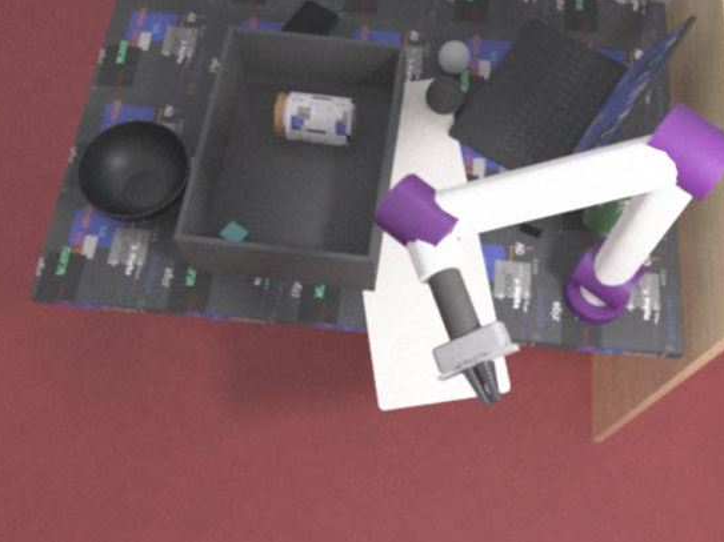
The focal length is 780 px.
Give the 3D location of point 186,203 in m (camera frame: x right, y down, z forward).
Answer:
(-0.265, -0.103, 1.206)

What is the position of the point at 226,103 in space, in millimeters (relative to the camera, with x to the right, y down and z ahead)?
(-228, -284, 1339)

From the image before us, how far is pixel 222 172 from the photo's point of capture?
1.360 metres

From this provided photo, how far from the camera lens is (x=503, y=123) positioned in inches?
53.99

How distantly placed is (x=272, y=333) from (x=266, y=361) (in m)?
0.073

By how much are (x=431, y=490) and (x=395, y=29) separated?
1.019 m

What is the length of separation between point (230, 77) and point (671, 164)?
31.04 inches

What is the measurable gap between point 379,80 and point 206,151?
1.125 ft

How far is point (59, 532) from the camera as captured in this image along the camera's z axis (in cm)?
179.8

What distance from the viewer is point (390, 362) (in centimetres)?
122.2

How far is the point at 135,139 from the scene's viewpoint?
4.435ft

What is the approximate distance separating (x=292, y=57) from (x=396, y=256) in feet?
1.307

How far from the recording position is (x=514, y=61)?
4.663 feet

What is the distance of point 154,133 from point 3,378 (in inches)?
36.45

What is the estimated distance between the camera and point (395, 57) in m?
1.330

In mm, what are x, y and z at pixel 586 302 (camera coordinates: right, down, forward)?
(352, 50, 1214)

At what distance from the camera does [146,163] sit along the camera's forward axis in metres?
1.369

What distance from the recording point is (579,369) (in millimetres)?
1898
